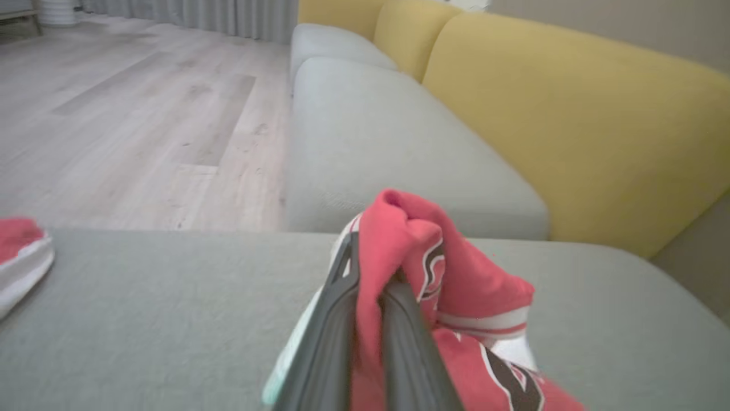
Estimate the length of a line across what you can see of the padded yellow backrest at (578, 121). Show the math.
Real size ≈ 48.9 cm
Endpoints: (551, 233), (600, 37)
Size in the image = √((600 − 551)² + (233 − 37)²) = 202 px
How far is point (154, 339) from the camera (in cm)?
20.4
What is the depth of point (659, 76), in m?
0.49
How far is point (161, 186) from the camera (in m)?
0.88
